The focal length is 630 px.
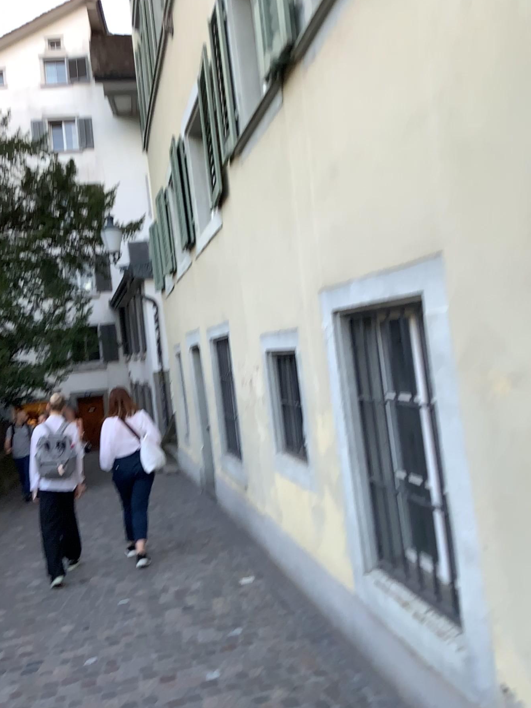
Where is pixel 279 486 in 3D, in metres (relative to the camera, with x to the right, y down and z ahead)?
(0.11, 1.01, 4.86)

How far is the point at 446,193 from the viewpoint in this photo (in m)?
2.08

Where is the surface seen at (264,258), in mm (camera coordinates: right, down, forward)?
(-8, -679, 4523)

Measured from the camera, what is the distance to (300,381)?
13.1 ft

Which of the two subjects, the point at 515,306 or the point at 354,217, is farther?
the point at 354,217

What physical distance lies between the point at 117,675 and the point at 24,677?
580mm

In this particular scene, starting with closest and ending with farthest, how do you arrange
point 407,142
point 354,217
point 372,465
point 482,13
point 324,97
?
1. point 482,13
2. point 407,142
3. point 354,217
4. point 324,97
5. point 372,465

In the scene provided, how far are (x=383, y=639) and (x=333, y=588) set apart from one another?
0.71m

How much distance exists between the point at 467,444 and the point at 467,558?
0.41m

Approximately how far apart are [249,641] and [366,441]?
1435 millimetres

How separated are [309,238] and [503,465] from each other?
1.88m

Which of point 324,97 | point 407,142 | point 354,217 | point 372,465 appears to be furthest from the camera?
point 372,465

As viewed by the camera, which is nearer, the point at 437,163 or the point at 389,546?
the point at 437,163

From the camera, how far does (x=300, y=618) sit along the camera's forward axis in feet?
13.1

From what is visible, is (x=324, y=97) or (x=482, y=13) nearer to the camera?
(x=482, y=13)

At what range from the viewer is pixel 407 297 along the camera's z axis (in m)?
2.76

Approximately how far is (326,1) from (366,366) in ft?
5.76

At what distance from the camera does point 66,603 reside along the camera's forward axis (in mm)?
4967

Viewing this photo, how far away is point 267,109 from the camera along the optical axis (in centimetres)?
401

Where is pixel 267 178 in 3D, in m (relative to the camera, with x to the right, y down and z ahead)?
(0.01, -1.18, 4.22)

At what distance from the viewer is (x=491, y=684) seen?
2.21 meters

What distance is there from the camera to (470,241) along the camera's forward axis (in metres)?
1.98

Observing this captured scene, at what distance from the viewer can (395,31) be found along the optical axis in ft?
7.47
